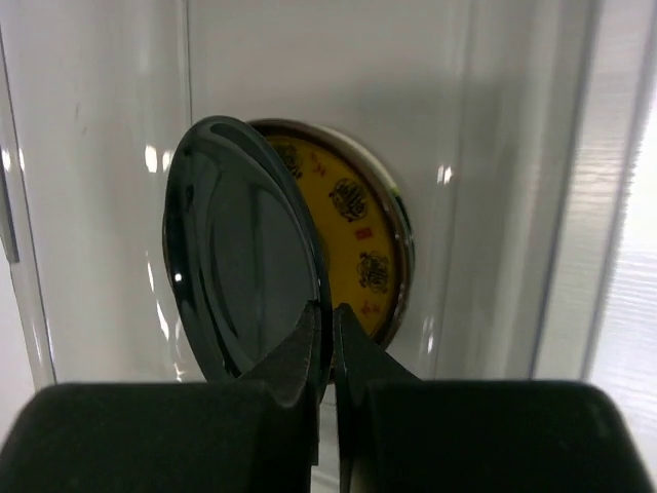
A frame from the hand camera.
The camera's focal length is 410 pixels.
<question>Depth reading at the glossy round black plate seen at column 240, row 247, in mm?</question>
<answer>about 202 mm</answer>
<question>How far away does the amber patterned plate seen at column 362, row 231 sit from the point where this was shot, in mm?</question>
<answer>about 207 mm</answer>
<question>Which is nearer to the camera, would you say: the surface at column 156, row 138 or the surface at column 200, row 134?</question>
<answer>the surface at column 200, row 134</answer>
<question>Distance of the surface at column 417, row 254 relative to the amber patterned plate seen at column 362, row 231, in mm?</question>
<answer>about 44 mm</answer>
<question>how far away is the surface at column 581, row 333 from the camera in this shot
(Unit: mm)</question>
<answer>about 207 mm</answer>
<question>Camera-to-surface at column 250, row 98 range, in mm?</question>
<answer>about 255 mm</answer>
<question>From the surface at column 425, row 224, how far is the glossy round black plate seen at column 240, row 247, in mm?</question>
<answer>about 102 mm</answer>
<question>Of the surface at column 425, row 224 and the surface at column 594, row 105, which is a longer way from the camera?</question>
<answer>the surface at column 425, row 224</answer>
